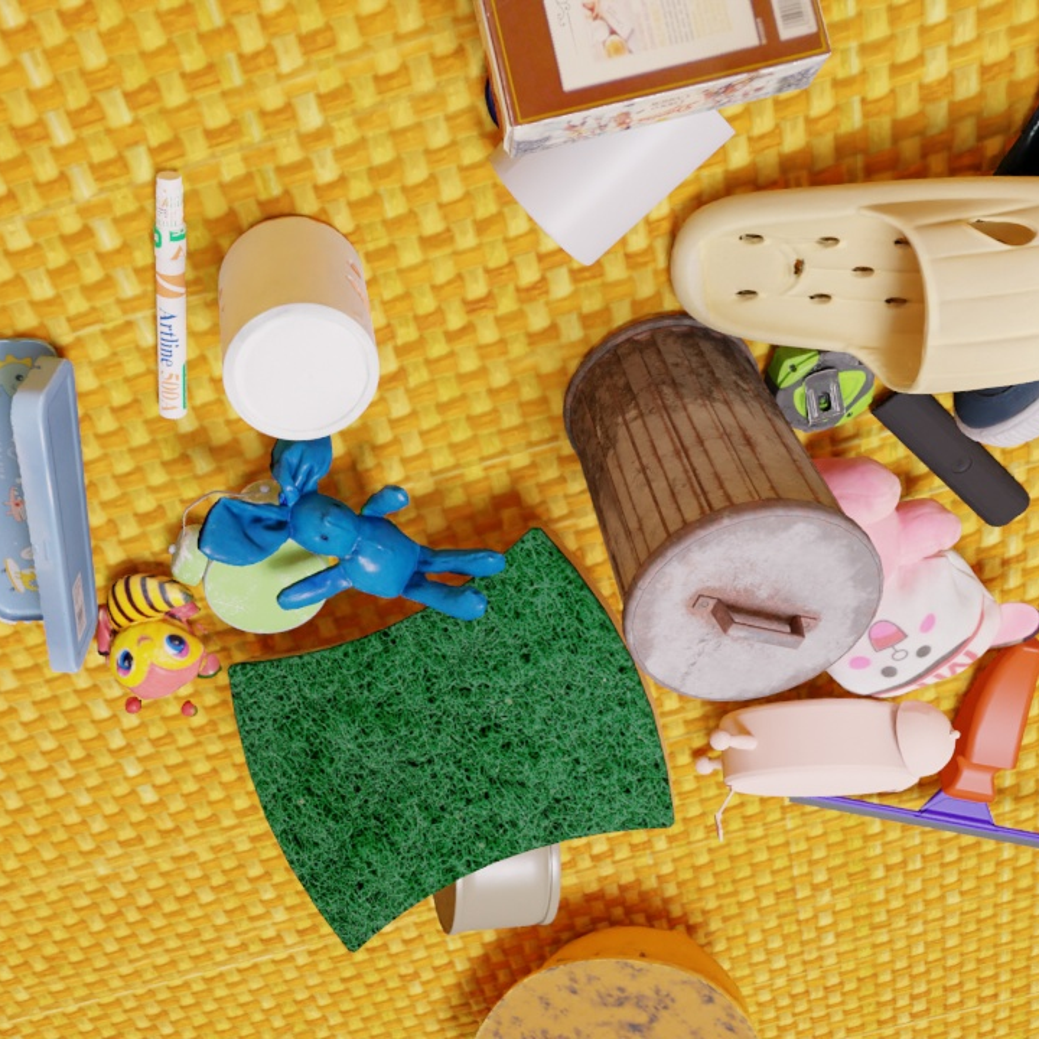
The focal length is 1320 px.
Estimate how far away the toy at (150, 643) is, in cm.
86.7
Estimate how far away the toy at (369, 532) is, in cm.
78.3
